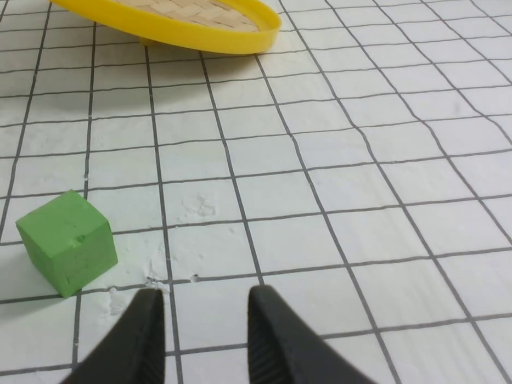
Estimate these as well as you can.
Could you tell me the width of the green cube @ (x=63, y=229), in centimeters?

The width across the green cube @ (x=63, y=229) works out to 4.5 centimeters.

